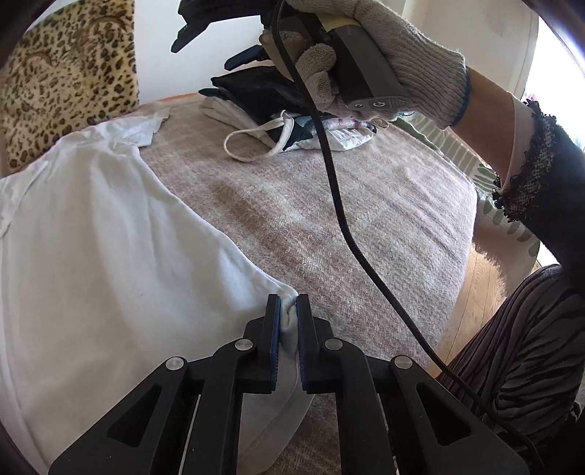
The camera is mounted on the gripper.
How much more remote from the camera is point (281, 178) than point (377, 105)?
3.9 inches
How much more remote from the camera is point (399, 199) than point (311, 296)?
3.8 inches
How much more remote from the camera is point (234, 120) than point (455, 303)?
4.5 inches
How long would a straight line from point (377, 105) to point (455, 303) be?
6.9 inches
